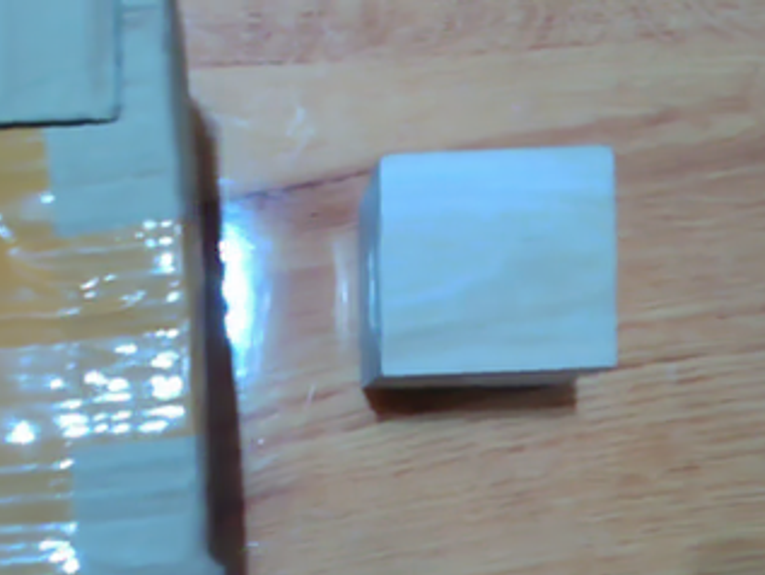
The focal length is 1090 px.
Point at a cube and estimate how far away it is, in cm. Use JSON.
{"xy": [488, 221], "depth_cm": 28.3}
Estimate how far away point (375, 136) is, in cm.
34.3
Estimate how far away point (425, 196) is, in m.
0.28
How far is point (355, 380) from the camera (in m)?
0.34
